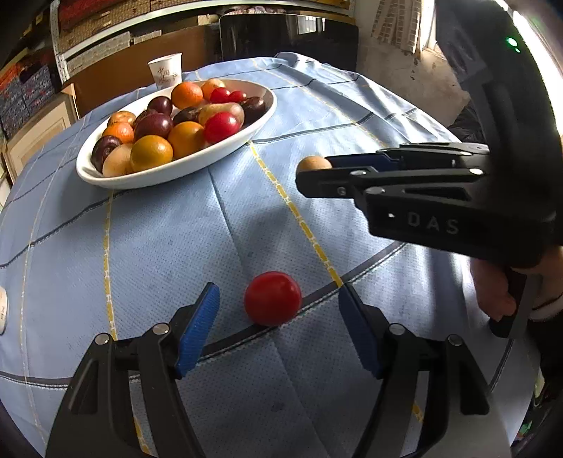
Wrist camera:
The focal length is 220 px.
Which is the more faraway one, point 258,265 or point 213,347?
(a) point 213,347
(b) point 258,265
(b) point 258,265
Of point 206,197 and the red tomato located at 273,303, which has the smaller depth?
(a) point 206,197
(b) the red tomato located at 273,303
(b) the red tomato located at 273,303
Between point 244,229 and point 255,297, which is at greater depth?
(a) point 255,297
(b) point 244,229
(b) point 244,229
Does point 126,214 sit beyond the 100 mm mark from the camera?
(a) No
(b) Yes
(b) Yes
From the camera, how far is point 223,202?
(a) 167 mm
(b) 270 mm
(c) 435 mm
(a) 167 mm
